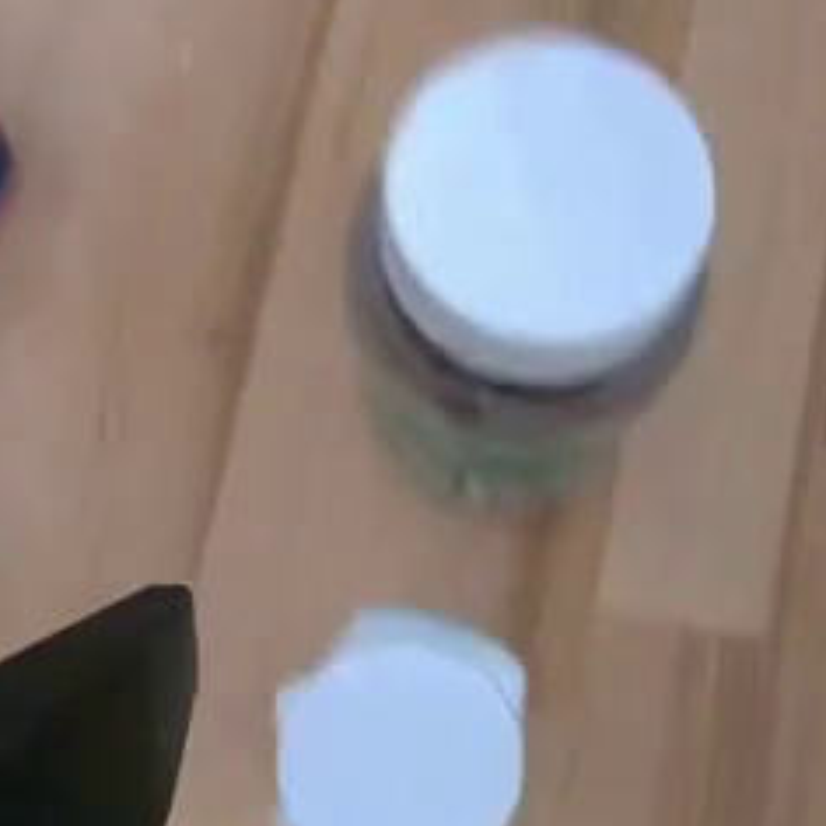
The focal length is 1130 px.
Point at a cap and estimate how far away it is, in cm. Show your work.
Location: (547, 180)
Opposite edges: (547, 33), (547, 383)
Apparent span = 383 - 33 = 350 px
Actual span ≈ 5.3 cm
Distance = focal length * actual span / apparent span = 1130 * 5.3 / 350 = 17.1 cm
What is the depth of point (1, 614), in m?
0.261
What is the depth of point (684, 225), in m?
0.166
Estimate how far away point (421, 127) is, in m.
0.168
